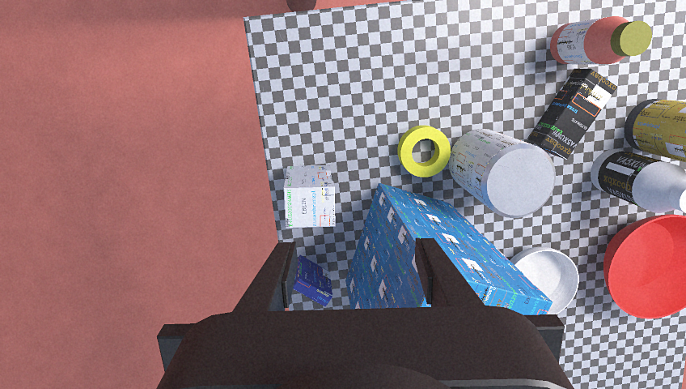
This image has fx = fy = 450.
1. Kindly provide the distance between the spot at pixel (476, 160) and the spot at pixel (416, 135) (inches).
3.1 in
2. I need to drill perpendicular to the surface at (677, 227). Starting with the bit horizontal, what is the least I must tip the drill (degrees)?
33 deg
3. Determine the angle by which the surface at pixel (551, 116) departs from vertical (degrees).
0 deg
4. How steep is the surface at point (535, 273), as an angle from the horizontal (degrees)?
0 deg
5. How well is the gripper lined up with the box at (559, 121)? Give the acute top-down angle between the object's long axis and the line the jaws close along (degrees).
58 deg
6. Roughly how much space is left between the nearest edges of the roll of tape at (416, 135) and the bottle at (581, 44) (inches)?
5.9 in
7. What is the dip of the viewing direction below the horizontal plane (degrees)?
73 deg
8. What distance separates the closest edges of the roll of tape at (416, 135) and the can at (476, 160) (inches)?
0.2 in
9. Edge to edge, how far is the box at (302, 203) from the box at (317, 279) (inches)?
2.8 in
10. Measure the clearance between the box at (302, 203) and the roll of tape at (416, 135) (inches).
3.2 in
